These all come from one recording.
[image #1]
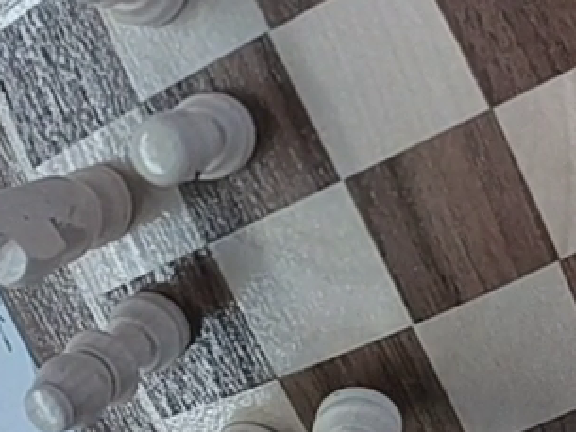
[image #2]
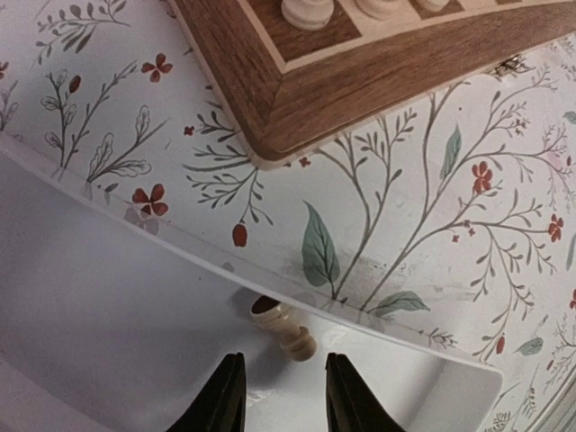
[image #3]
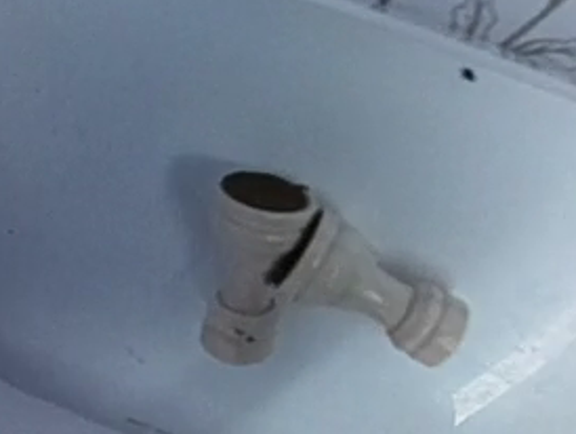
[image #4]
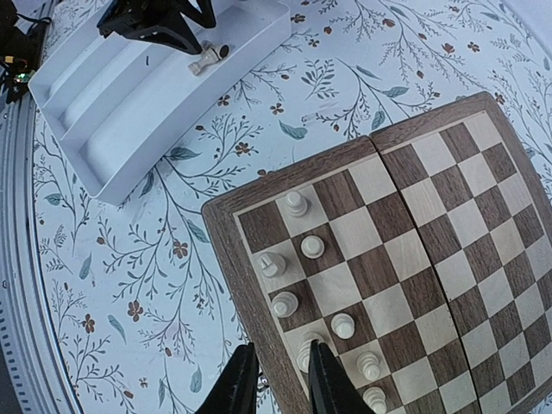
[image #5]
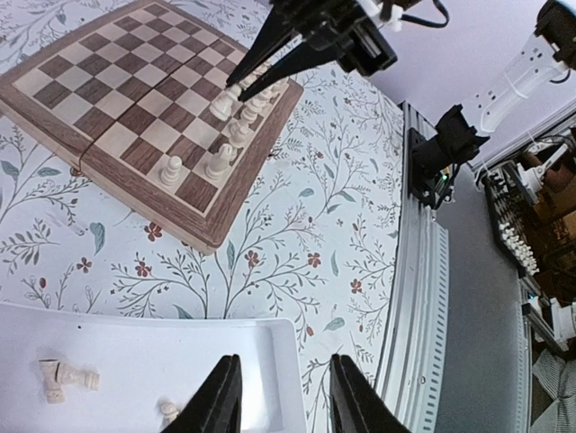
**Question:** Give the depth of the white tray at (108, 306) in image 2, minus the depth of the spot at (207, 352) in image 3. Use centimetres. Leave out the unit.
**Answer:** -3.7

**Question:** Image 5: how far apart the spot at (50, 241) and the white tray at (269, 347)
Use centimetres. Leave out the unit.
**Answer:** 20.9

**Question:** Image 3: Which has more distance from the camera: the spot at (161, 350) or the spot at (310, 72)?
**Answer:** spot at (161, 350)

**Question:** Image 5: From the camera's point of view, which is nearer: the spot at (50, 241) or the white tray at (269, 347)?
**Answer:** spot at (50, 241)

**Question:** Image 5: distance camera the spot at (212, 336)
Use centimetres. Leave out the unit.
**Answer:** 23.6

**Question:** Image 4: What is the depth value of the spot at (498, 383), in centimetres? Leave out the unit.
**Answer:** 16.0

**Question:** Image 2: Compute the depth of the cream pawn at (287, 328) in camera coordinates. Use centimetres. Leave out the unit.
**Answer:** 10.1

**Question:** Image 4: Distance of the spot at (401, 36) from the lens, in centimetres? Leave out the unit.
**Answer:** 27.1

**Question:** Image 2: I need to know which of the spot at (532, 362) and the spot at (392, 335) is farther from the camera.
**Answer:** spot at (532, 362)

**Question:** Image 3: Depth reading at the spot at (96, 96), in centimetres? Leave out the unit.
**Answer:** 12.3

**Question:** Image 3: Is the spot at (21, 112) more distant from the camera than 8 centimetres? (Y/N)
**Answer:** Y

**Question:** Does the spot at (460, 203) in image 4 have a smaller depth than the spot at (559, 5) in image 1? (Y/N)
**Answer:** N

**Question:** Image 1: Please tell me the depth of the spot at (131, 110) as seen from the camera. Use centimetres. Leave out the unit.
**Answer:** 12.4

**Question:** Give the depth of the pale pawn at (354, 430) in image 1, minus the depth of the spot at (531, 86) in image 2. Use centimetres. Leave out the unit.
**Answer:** -3.2

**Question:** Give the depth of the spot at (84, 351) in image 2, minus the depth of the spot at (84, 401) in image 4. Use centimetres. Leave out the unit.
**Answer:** -11.7

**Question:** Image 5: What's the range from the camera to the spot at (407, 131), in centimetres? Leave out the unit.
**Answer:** 60.9

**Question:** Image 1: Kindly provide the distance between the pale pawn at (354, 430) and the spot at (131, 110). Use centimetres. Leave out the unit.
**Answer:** 7.3

